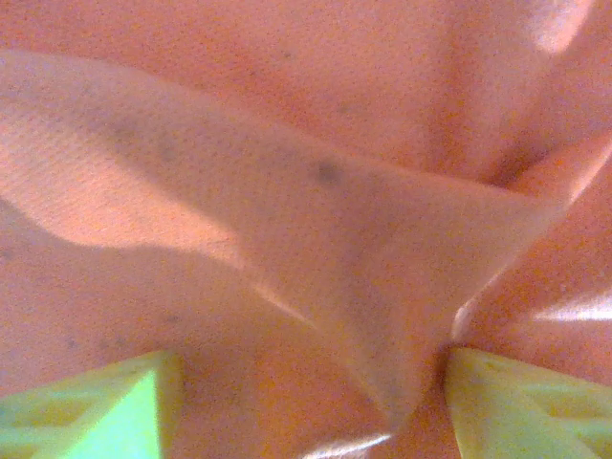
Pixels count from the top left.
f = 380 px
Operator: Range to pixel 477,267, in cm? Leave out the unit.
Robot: 8.6
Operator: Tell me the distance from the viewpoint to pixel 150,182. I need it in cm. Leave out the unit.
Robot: 8.4
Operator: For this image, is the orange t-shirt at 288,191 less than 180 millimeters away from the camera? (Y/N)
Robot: Y
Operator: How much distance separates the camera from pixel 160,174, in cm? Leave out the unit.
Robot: 8.4
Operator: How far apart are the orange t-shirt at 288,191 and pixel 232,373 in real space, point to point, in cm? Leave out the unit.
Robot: 4.9
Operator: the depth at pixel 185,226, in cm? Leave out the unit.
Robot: 8.7
